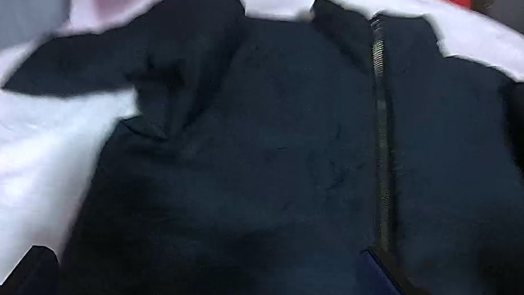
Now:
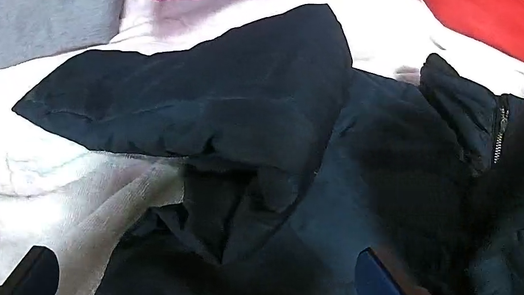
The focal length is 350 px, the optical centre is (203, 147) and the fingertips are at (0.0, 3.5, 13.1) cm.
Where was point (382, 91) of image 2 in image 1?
[278, 30]
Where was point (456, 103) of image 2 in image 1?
[338, 29]
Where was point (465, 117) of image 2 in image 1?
[346, 38]
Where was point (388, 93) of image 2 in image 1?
[283, 30]
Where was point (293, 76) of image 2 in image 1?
[201, 31]
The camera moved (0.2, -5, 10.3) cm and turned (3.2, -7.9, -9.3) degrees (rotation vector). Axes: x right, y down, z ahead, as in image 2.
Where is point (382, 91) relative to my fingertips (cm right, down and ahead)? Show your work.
In image 1: (278, 30)
Lens distortion: too large to triangulate
Estimated depth: about 28.3 cm
Right of the camera: about 16.1 cm
Down from the camera: about -5.1 cm
Offset = (right, down, depth) - fingertips = (16.1, -5.1, 28.3) - (0.0, 3.5, 13.1) = (16.1, -8.6, 15.2) cm
Between the fingers? no
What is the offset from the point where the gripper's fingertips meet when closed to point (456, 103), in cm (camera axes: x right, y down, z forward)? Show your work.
In image 1: (338, 29)
Lens distortion: too large to triangulate
Estimated depth: about 25.3 cm
Right of the camera: about 22.7 cm
Down from the camera: about -3.9 cm
Offset = (right, down, depth) - fingertips = (22.7, -3.9, 25.3) - (0.0, 3.5, 13.1) = (22.7, -7.4, 12.2) cm
Between the fingers? no
